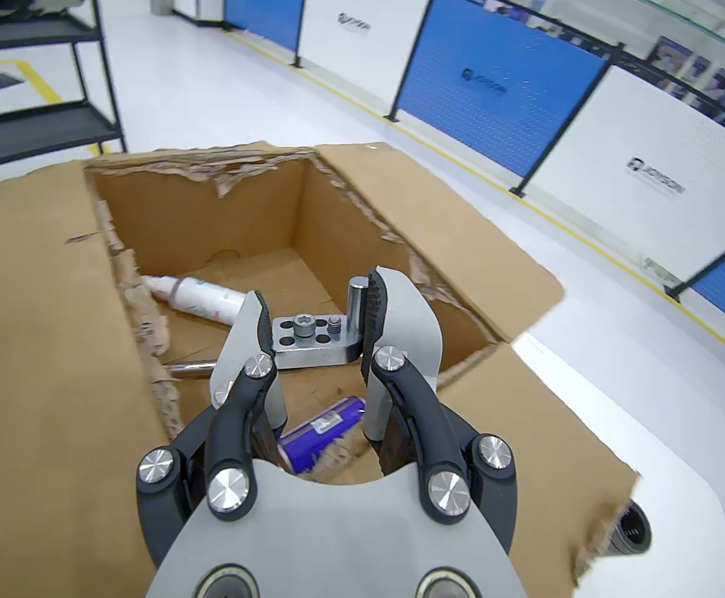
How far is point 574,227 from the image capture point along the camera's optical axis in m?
2.388

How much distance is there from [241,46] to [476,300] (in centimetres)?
408.4

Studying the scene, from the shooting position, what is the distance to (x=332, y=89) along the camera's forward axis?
112.70 inches

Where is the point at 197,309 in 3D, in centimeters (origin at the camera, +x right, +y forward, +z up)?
(-19.6, 34.5, -1.5)

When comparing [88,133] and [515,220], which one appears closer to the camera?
[88,133]

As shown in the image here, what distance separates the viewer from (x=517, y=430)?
0.207m

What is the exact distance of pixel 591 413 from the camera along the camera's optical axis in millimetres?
454

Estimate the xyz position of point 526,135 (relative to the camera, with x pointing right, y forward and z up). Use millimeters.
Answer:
(1255, 2295, 1263)

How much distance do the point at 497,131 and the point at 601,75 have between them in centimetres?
74.0

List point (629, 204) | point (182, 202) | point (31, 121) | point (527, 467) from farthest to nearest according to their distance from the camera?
point (629, 204)
point (31, 121)
point (182, 202)
point (527, 467)

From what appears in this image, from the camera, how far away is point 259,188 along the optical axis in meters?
0.363

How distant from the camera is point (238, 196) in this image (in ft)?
1.172

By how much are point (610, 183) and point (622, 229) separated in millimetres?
354

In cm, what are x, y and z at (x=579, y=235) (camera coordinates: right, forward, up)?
(167.4, 234.6, 48.5)

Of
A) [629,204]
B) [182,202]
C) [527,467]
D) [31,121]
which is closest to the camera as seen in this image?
[527,467]

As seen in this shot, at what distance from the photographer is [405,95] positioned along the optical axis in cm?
267.4

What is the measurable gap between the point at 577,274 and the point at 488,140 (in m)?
1.303

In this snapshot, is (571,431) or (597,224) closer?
(571,431)

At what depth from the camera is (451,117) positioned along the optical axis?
8.336 feet

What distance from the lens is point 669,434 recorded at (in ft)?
4.465

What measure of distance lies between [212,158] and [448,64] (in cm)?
281.5

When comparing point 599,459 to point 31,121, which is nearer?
point 599,459

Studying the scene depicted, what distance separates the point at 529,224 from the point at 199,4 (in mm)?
4146
